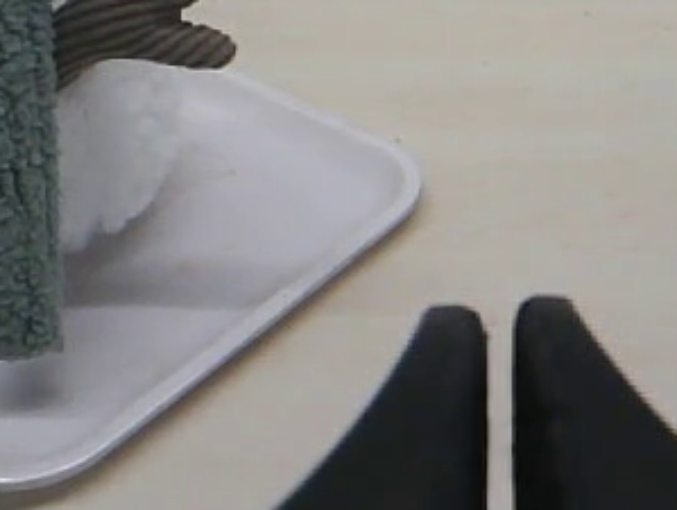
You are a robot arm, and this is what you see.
- lens-to-spot at (175, 137) distance: 40 cm.
- the spot at (259, 309) camera depth: 38 cm.
- real distance the spot at (259, 309) to the spot at (175, 137): 7 cm.
